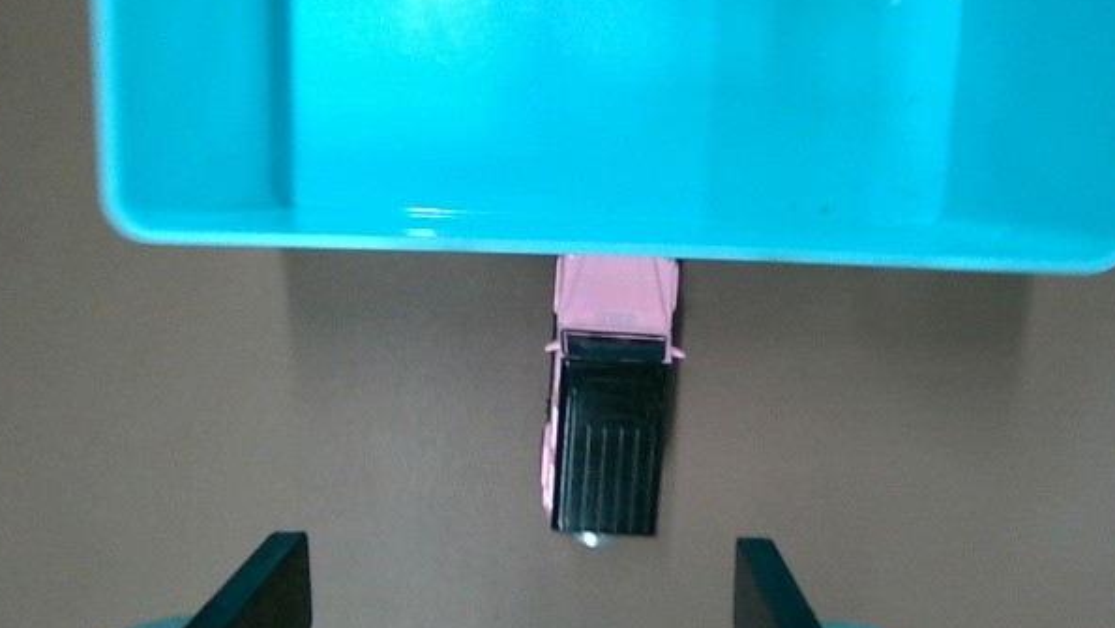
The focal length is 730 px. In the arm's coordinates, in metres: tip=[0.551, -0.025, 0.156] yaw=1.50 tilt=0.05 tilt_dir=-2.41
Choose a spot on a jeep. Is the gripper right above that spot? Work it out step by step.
Jeep: at (609, 426)
Spot straight below the gripper: (558, 401)
Error right in the picture ≈ 0.021 m
Error up in the picture ≈ -0.012 m
Picture right, in the arm's axes = (cos(yaw), sin(yaw)) = (cos(1.50), sin(1.50)) = (0.071, 0.997)
Picture up, in the arm's axes = (-sin(yaw), cos(yaw)) = (-0.997, 0.071)
Move = error right * picture right + error up * picture up = 0.021 * (0.071, 0.997) + (-0.012) * (-0.997, 0.071) = (0.013, 0.020) m
New position = tip + move = (0.551, -0.025) + (0.013, 0.020) = (0.564, -0.005) m
Length of the move = sqrt(0.013^2 + 0.020^2) = 0.024 m
Lined up (within 0.02 m)? 0.024 >= 0.02, so no
